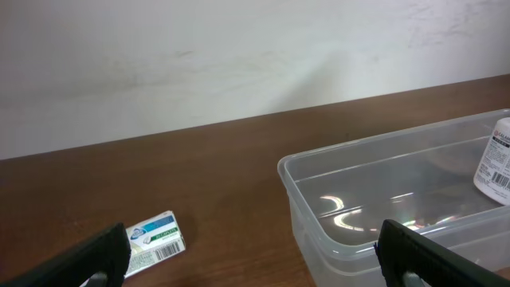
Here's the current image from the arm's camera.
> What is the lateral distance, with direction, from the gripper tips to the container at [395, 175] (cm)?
Roughly 17.6 centimetres to the right for the container at [395, 175].
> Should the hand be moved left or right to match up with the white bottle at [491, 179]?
My answer: right.
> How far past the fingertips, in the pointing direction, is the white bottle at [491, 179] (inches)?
7.8 inches more.
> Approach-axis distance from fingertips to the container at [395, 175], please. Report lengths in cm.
20.3 centimetres or so.
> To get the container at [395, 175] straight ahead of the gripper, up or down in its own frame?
To aim directly at the container at [395, 175], the end effector must shift, in its own frame, down.
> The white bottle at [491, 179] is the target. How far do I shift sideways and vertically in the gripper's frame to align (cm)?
The sideways and vertical offset from the gripper's axis to the white bottle at [491, 179] is 29.3 centimetres to the right and 10.8 centimetres down.
